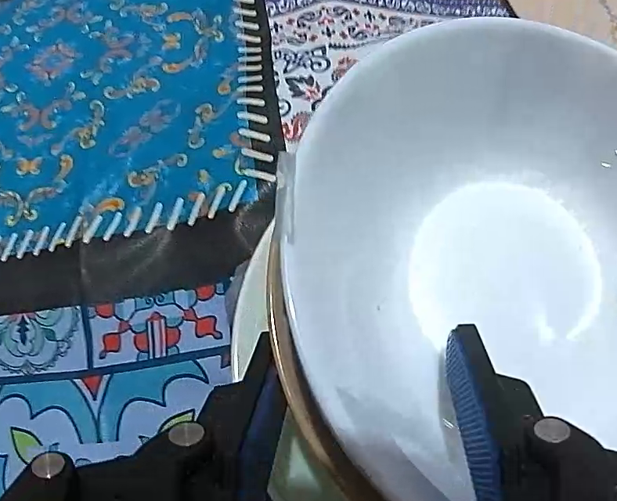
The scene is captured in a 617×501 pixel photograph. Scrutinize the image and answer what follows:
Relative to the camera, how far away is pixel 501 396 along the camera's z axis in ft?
0.291

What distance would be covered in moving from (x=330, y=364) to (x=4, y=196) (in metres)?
0.208

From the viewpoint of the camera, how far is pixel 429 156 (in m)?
0.136

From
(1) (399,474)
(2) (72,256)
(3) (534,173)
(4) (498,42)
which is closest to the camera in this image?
(1) (399,474)

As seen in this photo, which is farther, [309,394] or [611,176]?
[611,176]

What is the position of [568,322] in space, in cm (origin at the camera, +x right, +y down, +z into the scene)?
(8.2, 2.4, 13.6)

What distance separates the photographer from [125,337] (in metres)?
0.190

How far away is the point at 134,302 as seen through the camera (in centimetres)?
19.6

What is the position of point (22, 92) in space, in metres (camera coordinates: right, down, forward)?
(-0.174, -0.089, 0.240)

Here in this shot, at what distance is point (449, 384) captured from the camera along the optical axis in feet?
0.385

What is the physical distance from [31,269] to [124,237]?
0.050 metres

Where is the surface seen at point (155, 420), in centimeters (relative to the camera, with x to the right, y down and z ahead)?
(-6.2, 6.8, 17.7)

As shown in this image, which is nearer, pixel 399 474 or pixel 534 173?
pixel 399 474

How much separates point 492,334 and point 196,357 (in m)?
0.113

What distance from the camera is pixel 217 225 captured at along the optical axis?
20.3cm

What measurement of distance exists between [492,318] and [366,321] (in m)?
0.043

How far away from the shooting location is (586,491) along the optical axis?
0.058m

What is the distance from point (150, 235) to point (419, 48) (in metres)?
0.140

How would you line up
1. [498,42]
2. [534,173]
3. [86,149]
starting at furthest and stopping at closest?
[86,149], [534,173], [498,42]

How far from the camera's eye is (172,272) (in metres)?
0.199

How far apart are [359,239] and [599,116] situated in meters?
0.092

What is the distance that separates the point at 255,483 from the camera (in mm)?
81
